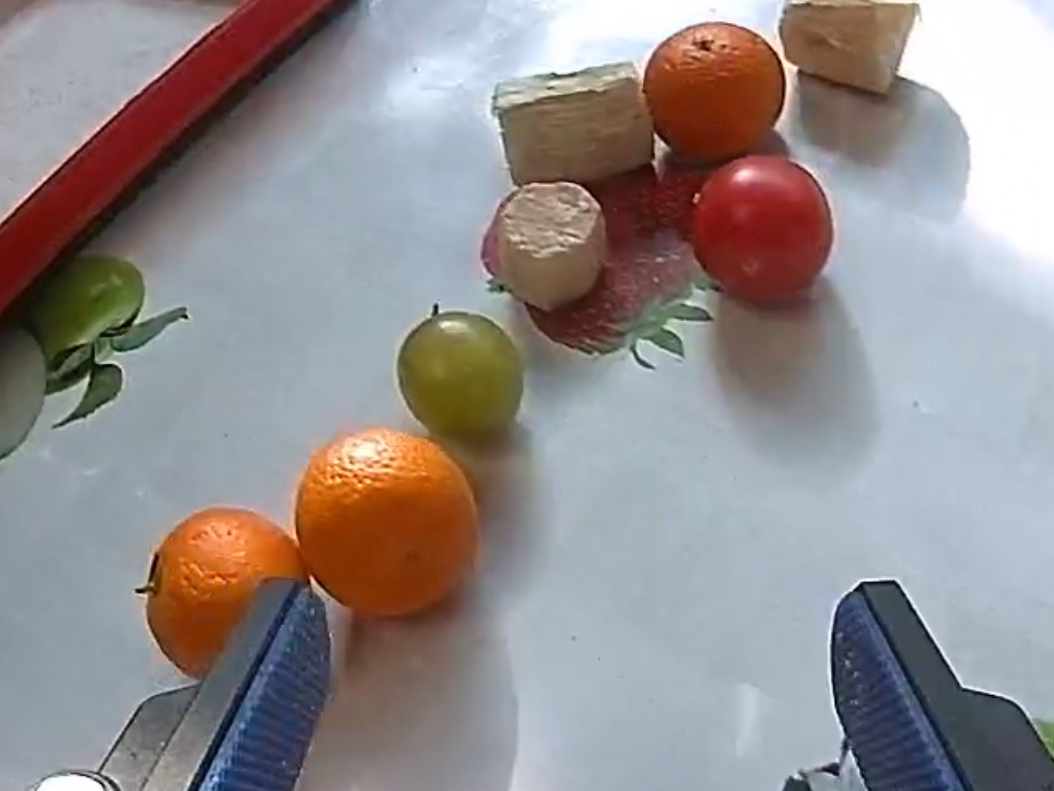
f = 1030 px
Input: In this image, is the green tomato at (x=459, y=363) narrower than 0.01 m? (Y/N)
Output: N
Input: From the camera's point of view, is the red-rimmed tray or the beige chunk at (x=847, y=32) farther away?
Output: red-rimmed tray
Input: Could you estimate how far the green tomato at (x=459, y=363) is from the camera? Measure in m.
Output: 0.207
